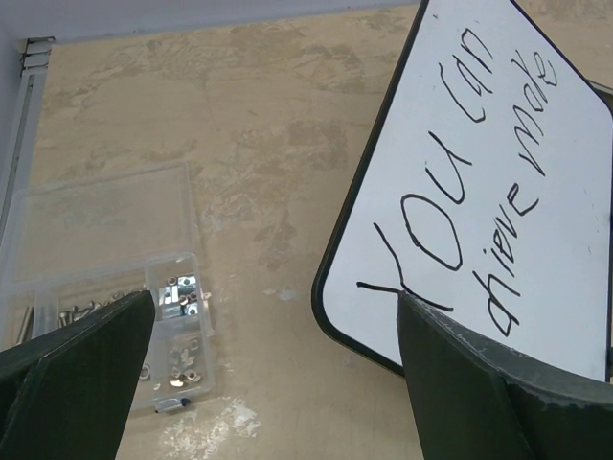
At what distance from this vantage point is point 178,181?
0.487 meters

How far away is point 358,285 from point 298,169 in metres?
0.275

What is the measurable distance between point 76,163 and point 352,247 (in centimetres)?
40.9

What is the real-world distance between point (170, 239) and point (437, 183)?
0.289m

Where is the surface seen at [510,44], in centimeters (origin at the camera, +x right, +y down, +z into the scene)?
(20.6, -18.7, 42.0)

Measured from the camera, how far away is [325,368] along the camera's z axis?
0.389 metres

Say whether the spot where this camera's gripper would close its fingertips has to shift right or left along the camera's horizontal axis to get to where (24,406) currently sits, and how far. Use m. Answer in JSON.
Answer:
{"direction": "left", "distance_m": 0.041}

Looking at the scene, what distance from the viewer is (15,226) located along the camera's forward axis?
454 millimetres

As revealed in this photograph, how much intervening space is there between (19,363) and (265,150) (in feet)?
1.476

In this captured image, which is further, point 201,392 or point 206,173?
point 206,173

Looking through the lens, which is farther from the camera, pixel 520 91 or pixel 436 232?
pixel 520 91

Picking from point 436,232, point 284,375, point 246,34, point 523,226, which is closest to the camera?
point 436,232

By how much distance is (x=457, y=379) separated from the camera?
9.2 cm

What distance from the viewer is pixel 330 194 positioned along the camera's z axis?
1.583 ft

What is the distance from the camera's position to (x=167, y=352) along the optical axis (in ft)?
1.268

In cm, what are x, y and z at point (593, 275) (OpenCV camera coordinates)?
(27.0, 4.3, 39.2)

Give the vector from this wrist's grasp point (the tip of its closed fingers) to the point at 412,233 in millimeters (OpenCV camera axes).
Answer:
(85, -23, 136)

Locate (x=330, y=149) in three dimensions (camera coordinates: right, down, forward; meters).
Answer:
(0.030, -0.101, 0.515)

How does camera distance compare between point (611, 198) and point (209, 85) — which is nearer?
point (611, 198)

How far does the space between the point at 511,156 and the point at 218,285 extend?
1.002 feet

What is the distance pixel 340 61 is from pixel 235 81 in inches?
6.05

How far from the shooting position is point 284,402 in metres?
0.374

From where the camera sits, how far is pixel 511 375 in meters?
0.078

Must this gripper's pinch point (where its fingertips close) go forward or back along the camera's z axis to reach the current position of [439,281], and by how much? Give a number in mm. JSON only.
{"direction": "forward", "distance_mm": 138}

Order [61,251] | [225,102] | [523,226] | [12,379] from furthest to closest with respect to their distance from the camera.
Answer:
[225,102], [61,251], [523,226], [12,379]

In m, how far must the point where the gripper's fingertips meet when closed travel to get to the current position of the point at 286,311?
0.273

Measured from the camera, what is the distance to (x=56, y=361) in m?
0.086
